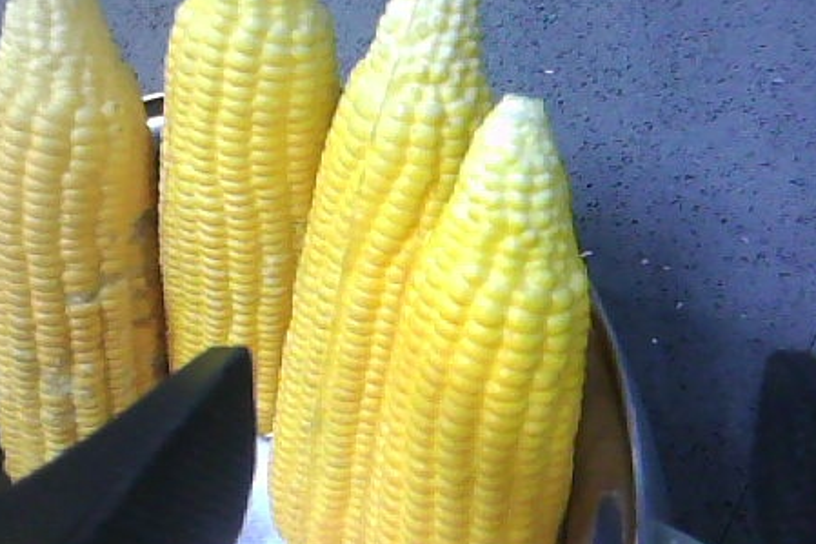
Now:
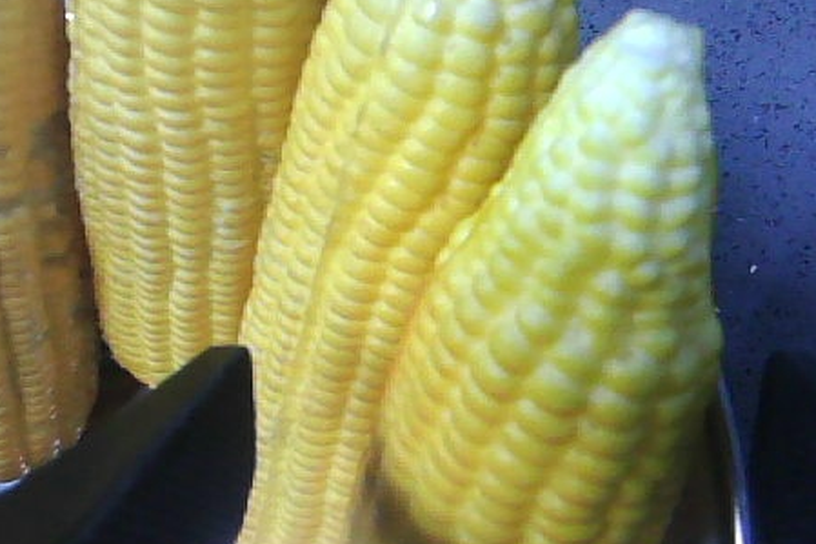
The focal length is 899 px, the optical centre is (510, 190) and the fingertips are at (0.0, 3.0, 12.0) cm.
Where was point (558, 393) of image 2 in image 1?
[489, 313]
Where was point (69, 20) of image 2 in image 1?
[161, 143]
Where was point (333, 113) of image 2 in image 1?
[343, 181]
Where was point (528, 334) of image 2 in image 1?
[468, 280]
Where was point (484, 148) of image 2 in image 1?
[440, 193]
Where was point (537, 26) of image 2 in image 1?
[466, 114]
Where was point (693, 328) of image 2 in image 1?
[564, 274]
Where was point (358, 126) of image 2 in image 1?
[360, 187]
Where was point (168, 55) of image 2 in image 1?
[233, 157]
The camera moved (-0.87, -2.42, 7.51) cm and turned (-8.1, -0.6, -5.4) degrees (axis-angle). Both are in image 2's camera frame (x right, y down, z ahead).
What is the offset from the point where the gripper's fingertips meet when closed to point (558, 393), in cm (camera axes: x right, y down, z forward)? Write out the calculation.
Match in image 1: (489, 313)
Lens distortion: small
Without the rotation = (489, 313) rotated by (8.1, 0.6, 5.4) degrees = (493, 183)
Disparity in y = 183 - 393 = -210 px
Pixels from centre = 183 - 190 = -7 px
Depth = (focal length * move down - pixels from centre * move ahead) / disparity = (899 * (-2.42) - (-7) * 7.51) / (-210) = (-2175.58 - (-52.57)) / (-210) = -2123.01 / (-210) = 10.1 cm
Right of the camera = (x - centre x) * depth / focal length = (558 - 510) * 10.1 / 899 = 0.5 cm
Down from the camera = (y - centre y) * depth / focal length = (393 - 190) * 10.1 / 899 = 2.3 cm
Offset = (right, down, depth) - fingertips = (0.5, 2.3, 10.1) - (0.0, 3.0, 12.0) = (0.5, -0.7, -1.9) cm
Is that point where the fingertips would close? maybe
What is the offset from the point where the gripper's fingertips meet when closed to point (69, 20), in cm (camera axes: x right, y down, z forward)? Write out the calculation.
Match in image 1: (161, 143)
Lens distortion: small
Without the rotation = (161, 143) rotated by (8.1, 0.6, 5.4) degrees = (177, -19)
Disparity in x = 177 - 69 = 108 px
Pixels from centre = 177 - 510 = -333 px
Depth = (focal length * move right - pixels from centre * move ahead) / disparity = (899 * (-0.87) - (-333) * 7.51) / 108 = (-782.13 - (-2500.83)) / 108 = 1718.7 / 108 = 15.9 cm
Right of the camera = (x - centre x) * depth / focal length = (69 - 510) * 15.9 / 899 = -7.8 cm
Down from the camera = (y - centre y) * depth / focal length = (20 - 190) * 15.9 / 899 = -3.0 cm
Offset = (right, down, depth) - fingertips = (-7.8, -3.0, 15.9) - (0.0, 3.0, 12.0) = (-7.8, -6.0, 3.9) cm
Is that point where the fingertips would close? no
